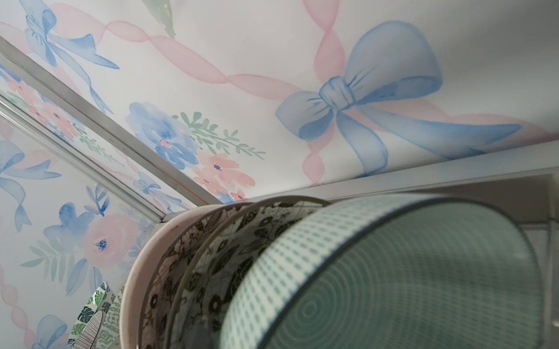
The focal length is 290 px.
Tell me the distance between the camera and pixel 365,17. Give it in centimetres. A rough figure will do. Leave out the unit.
=> 20
Am I right that pixel 369,37 is closer to the camera than pixel 224,169, or not?
=> yes
Please determine how far apart pixel 365,17 and pixel 374,114 are. Give it in centimetres. A rough figure will do. Leave out the unit.
=> 8
